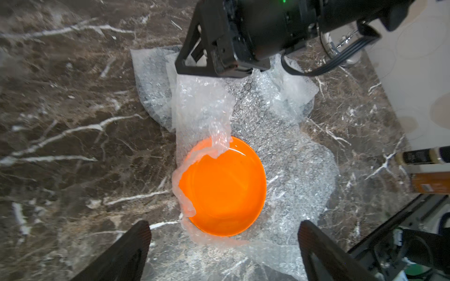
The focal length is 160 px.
Please report the left/right offset of the bright orange plate at <224, 187> from the gripper.
Right 0.3 cm
What's the remaining forward stroke to the bright orange plate at <224, 187>?
Options: 14.4 cm | 31.2 cm
14.4 cm
